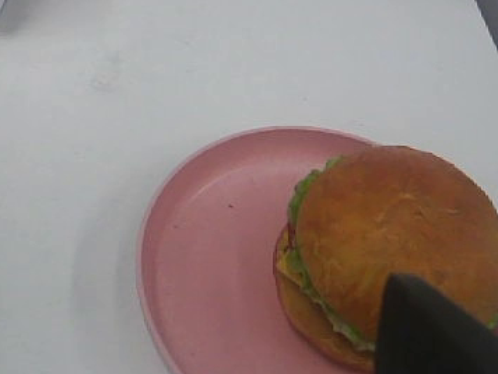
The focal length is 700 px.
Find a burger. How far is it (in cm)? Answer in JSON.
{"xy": [386, 210], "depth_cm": 31.8}
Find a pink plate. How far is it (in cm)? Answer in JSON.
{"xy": [224, 338], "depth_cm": 36.7}
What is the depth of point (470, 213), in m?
0.317
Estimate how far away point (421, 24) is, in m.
0.578
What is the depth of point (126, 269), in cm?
39.8
